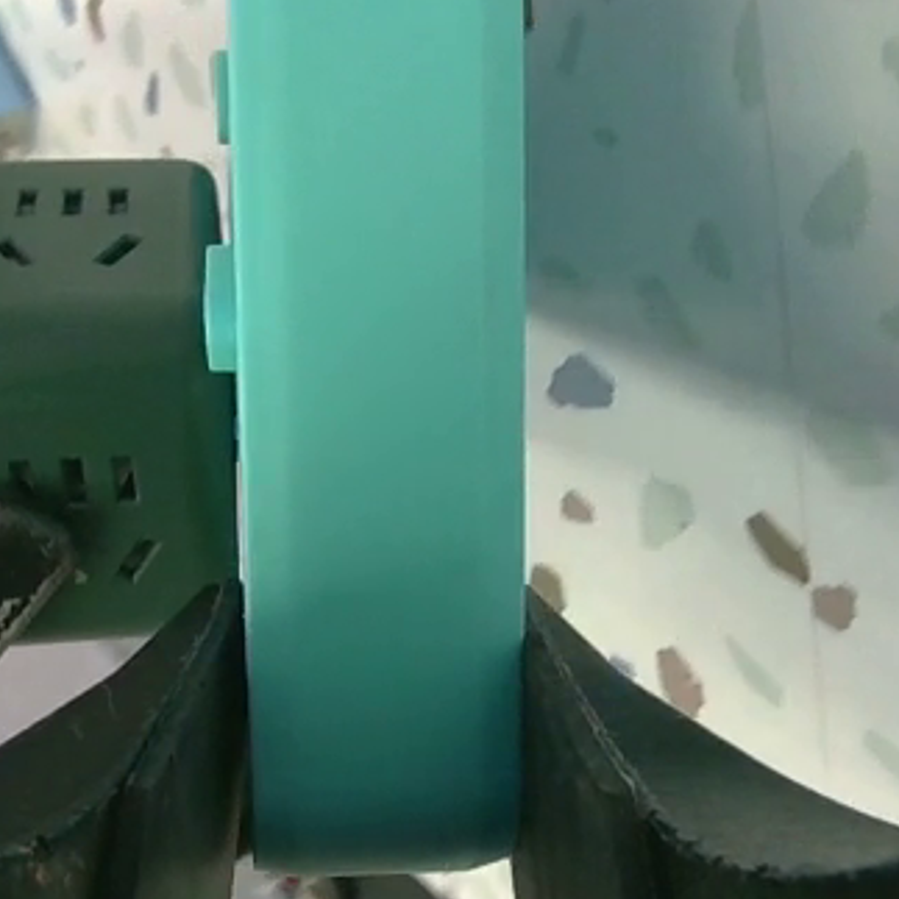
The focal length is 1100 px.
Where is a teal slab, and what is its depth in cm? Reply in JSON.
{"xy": [374, 79], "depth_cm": 10.7}
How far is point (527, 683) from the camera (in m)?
0.117
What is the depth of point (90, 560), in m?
0.152
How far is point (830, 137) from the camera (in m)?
0.141
